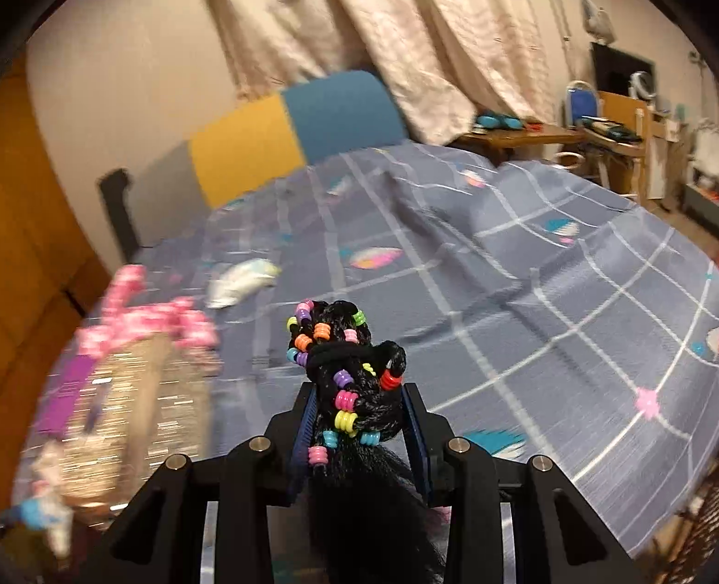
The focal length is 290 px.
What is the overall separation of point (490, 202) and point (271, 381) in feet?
1.27

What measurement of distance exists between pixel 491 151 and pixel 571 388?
2.775 feet

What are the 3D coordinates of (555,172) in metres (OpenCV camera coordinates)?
(0.392, -0.250, 0.436)

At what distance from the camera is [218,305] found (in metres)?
0.39

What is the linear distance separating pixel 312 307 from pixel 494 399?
15.6cm

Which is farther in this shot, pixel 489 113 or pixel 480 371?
pixel 489 113

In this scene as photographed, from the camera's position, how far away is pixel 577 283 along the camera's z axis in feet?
0.82

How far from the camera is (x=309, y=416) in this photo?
3.61 inches

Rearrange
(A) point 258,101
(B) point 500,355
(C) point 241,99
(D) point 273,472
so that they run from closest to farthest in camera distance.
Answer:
(D) point 273,472, (B) point 500,355, (A) point 258,101, (C) point 241,99

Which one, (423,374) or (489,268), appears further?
(489,268)

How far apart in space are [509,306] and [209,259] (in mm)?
621

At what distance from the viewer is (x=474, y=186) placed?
1.731ft

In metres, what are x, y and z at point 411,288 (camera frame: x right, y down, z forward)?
(0.059, -0.004, 0.325)

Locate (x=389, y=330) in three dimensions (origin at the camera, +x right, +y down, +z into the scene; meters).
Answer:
(0.030, 0.038, 0.280)

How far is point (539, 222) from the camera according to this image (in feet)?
1.21

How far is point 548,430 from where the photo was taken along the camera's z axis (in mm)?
154

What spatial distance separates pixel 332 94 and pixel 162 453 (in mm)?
1065

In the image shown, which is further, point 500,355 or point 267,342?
point 267,342

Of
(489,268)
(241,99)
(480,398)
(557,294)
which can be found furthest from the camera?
(241,99)

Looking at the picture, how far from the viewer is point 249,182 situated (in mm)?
894

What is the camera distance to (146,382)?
0.16m

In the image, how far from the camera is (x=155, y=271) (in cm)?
67.7

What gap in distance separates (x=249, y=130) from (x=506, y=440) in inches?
42.10
